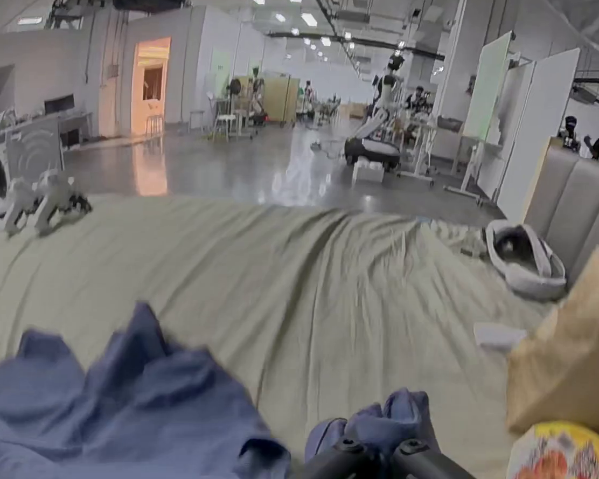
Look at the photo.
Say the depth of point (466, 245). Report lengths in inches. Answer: Estimated at 29 in.
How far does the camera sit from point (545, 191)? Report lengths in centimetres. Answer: The depth is 69 cm.
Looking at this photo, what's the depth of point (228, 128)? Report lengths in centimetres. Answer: About 537 cm.
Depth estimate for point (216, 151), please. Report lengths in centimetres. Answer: The camera is 460 cm from point (216, 151).
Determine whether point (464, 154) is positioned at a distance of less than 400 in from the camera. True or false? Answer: true
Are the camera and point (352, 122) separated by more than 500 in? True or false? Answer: false
